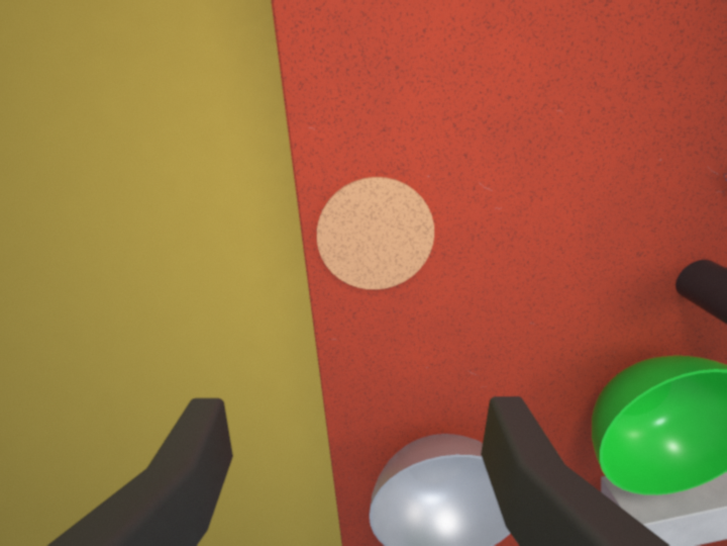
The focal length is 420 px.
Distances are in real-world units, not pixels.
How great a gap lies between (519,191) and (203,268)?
1.152 metres

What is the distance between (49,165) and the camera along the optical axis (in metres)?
1.155

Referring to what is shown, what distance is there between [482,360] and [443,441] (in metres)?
0.089

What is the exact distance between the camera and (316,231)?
0.355 metres

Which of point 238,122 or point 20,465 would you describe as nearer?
point 238,122

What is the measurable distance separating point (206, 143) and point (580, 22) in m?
1.053

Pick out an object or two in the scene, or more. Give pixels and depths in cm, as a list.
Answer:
- block (679, 512): 45.1 cm
- coaster (375, 233): 35.5 cm
- bowl (436, 495): 49.3 cm

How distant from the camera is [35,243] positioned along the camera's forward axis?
4.087 feet

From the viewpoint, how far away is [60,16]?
39.81 inches

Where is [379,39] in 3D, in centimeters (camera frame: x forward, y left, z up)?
(29.7, -1.1, 16.7)

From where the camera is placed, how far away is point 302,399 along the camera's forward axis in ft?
5.099

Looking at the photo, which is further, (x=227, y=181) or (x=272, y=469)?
(x=272, y=469)

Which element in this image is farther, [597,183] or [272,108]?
[272,108]

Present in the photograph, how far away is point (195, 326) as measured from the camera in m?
1.396

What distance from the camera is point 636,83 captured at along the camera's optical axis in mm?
319

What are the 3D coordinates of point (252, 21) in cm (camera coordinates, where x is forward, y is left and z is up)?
(103.7, 27.6, 62.7)

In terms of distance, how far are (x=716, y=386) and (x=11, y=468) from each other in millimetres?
2202

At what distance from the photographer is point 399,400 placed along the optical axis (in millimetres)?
440
